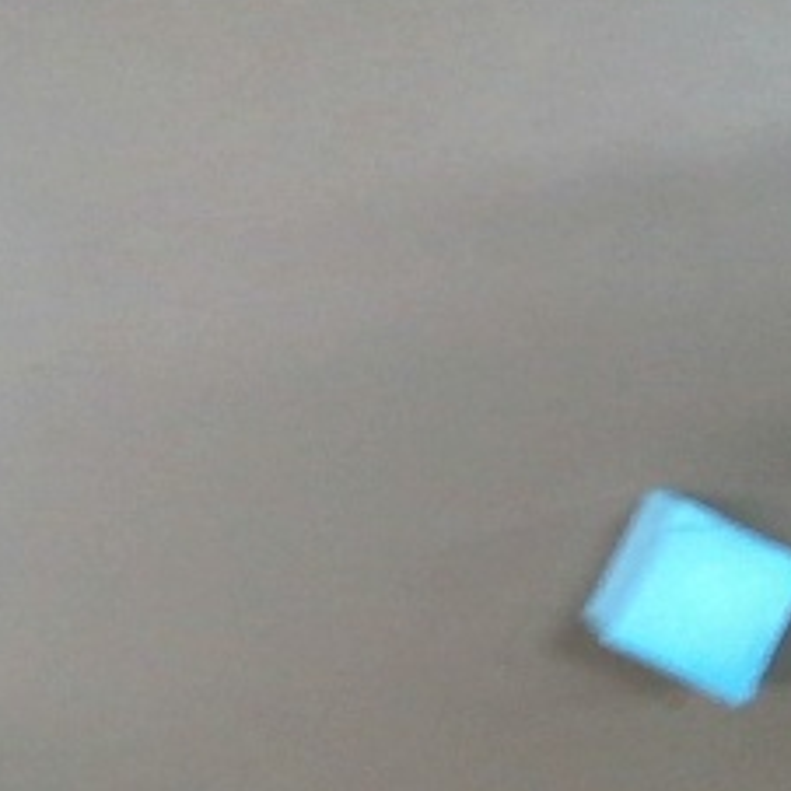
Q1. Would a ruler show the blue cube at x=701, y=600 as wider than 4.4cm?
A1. Yes

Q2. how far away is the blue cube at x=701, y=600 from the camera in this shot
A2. It's roughly 55.2cm from the lens.

